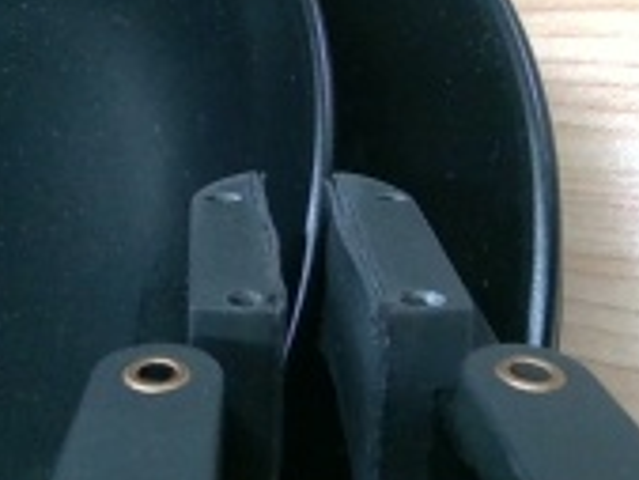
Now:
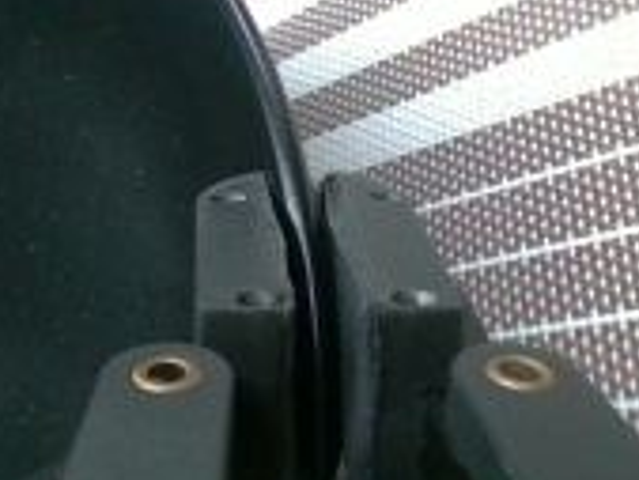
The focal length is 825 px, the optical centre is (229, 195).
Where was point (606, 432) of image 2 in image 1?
on the gripper
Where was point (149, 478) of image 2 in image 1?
on the gripper
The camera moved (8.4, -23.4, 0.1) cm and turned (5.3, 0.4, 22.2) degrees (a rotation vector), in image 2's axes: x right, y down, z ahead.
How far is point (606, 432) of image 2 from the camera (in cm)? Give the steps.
Same point in image 1: it moves with the camera, so can't triangulate
Estimated depth ≈ 6.2 cm
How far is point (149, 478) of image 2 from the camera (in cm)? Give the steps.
Same point in image 1: it moves with the camera, so can't triangulate
Estimated depth ≈ 5.8 cm
